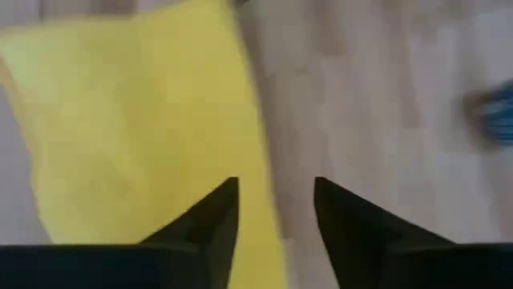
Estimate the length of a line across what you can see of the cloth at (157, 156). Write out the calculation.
Real size ≈ 15.3 cm
Edge pixels: (33, 177), (264, 139)
Apparent size = sqrt((264 - 33)^2 + (177 - 139)^2) = 234 px
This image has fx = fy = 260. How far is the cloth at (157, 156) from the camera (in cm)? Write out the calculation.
Depth = focal length * real size / apparent size = 260 * 15.3 / 234 = 17.0 cm
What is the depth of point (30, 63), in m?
0.17
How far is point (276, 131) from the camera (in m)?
0.20
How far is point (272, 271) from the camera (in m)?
0.19
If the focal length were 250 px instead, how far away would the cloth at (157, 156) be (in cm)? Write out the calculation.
Depth = focal length * real size / apparent size = 250 * 15.3 / 234 = 16.3 cm
